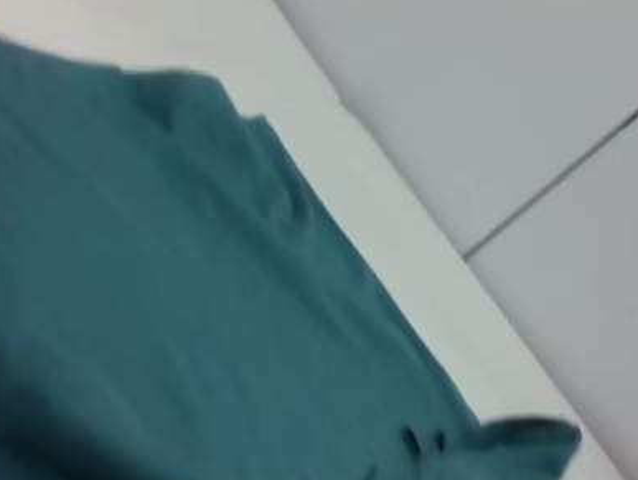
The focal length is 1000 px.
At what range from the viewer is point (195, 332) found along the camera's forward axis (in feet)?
1.456

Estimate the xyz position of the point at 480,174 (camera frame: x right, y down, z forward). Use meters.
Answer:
(0.152, -0.062, 0.952)

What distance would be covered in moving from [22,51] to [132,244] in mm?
122

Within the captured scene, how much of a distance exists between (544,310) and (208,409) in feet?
1.868

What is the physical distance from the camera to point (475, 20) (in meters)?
0.957

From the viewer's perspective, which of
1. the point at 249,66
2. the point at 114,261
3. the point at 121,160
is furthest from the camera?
the point at 249,66

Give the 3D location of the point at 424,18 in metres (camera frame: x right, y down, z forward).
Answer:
(0.101, -0.213, 0.981)

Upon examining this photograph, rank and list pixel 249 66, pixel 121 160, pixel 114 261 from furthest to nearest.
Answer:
pixel 249 66, pixel 121 160, pixel 114 261

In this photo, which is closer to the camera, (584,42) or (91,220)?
(91,220)

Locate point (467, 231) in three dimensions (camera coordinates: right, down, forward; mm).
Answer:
(140, -8, 957)

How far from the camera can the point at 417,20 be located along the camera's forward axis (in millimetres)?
984

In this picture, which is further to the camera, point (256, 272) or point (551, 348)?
point (551, 348)

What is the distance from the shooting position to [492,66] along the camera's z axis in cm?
95.0

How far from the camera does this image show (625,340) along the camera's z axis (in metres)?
0.891

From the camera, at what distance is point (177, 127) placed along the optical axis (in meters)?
0.576

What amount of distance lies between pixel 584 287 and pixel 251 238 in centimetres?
45.2

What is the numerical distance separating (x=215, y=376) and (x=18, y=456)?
0.137m

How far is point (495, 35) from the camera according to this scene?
0.948 m

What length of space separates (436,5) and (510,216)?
21.6 cm

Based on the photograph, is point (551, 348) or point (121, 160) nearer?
point (121, 160)

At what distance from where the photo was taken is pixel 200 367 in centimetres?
42.8

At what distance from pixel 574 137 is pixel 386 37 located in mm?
213

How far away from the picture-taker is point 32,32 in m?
0.550
